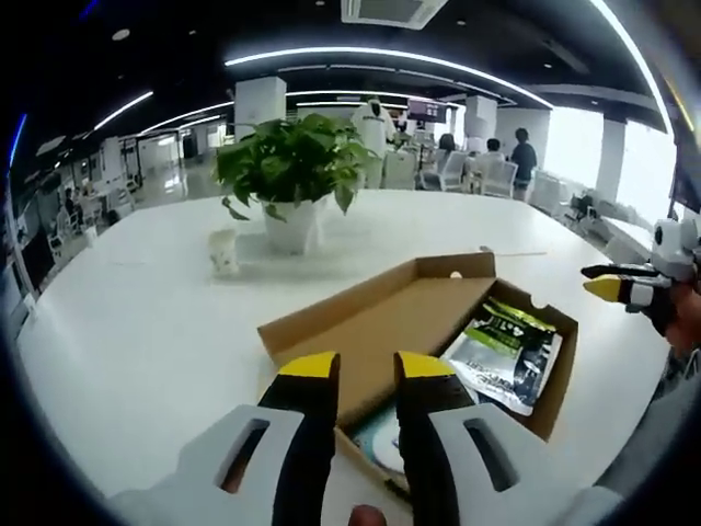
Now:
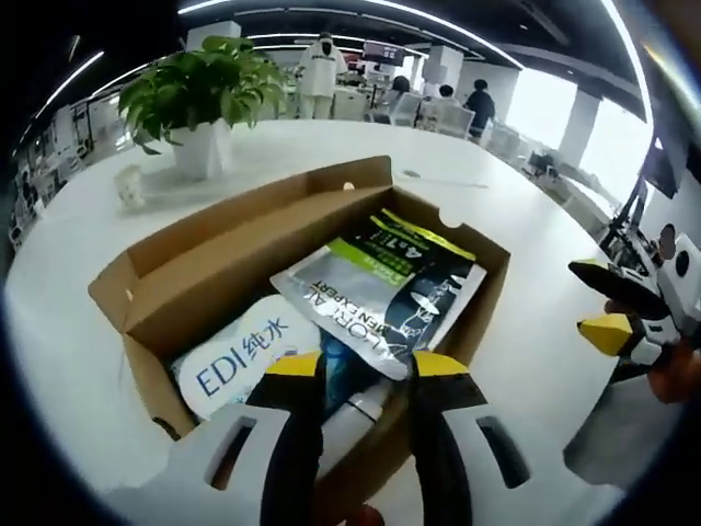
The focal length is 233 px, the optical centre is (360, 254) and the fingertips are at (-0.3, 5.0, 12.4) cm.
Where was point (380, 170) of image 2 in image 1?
[486, 264]
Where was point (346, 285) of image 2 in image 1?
[486, 361]
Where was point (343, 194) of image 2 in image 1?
[455, 284]
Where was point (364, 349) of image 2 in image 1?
[505, 400]
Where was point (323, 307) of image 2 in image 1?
[476, 378]
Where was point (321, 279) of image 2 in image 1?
[470, 360]
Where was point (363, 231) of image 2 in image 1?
[479, 317]
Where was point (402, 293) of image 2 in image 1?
[519, 362]
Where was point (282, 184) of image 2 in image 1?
[396, 272]
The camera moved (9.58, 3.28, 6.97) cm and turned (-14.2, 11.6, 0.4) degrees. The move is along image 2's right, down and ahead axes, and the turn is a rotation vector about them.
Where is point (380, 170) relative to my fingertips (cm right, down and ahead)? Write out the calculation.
Same point in image 1: (486, 264)
Lens distortion: too large to triangulate
Estimated depth ≈ 26.4 cm
Right of the camera ≈ 2.4 cm
Down from the camera ≈ -10.0 cm
From the fingertips = (right, down, depth) − fingertips = (2.4, -10.0, 26.4) − (-0.3, 5.0, 12.4) = (2.7, -15.0, 14.0) cm
Between the fingers? no
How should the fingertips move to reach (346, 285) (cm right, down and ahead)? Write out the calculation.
Same point in image 1: (486, 361)
Lens distortion: too large to triangulate
Estimated depth ≈ 17.1 cm
Right of the camera = (x − centre x) × depth / focal length = (346 − 360) × 17.1 / 233 = -1.0 cm
Down from the camera = (y − centre y) × depth / focal length = (285 − 254) × 17.1 / 233 = 2.3 cm
From the fingertips = (right, down, depth) − fingertips = (-1.0, 2.3, 17.1) − (-0.3, 5.0, 12.4) = (-0.7, -2.7, 4.7) cm
Between the fingers? no
